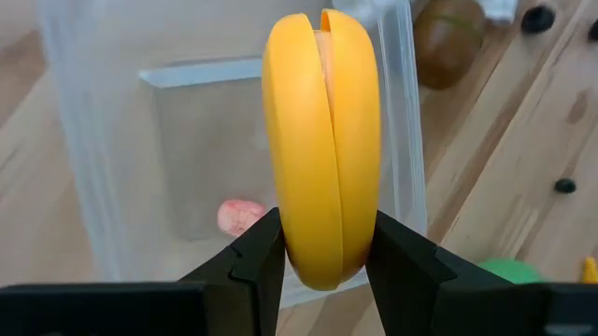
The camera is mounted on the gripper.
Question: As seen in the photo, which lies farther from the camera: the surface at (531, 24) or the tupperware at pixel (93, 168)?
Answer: the surface at (531, 24)

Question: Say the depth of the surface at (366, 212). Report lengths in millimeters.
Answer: 80 millimeters

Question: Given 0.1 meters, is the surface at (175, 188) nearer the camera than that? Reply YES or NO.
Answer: NO

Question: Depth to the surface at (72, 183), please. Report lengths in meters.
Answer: 0.189 meters

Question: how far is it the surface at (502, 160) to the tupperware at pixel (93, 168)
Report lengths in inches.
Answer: 13.1 inches

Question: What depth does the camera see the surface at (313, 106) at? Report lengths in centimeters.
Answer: 7.1 centimeters

